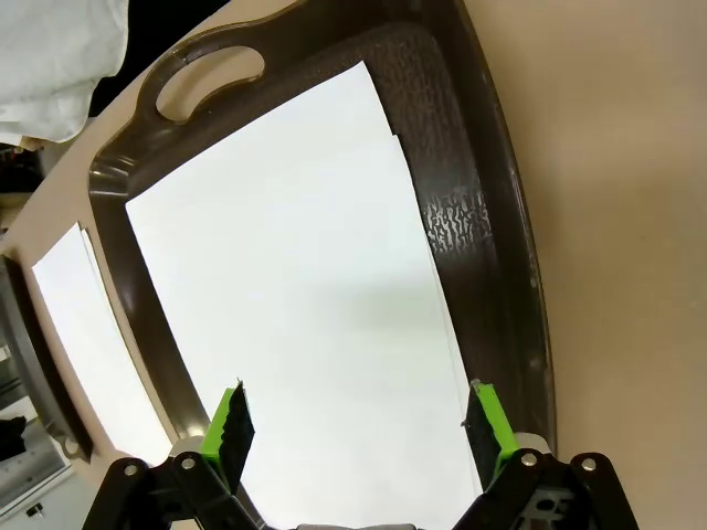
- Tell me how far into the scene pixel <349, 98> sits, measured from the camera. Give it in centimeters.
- 16.7 cm
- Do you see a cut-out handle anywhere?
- Yes
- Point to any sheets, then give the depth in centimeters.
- <299, 287>, 21.1 cm
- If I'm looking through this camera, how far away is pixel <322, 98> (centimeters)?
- 17.3 cm
